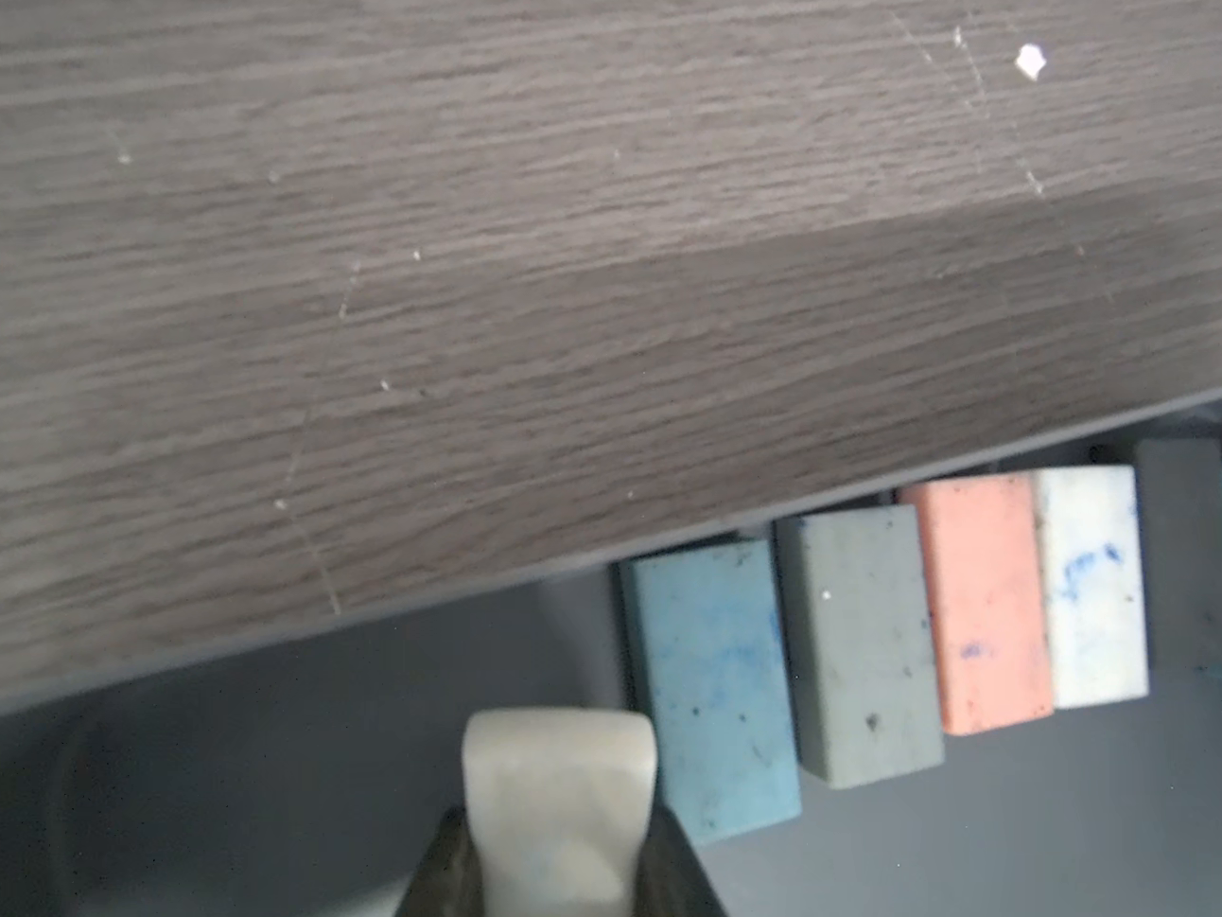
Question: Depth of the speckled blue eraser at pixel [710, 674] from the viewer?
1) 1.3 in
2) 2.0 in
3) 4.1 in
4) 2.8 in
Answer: 3)

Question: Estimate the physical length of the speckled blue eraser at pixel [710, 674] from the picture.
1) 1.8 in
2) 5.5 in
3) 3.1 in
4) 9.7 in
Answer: 1)

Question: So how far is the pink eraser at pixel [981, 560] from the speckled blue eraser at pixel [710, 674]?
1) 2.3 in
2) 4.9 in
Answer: 1)

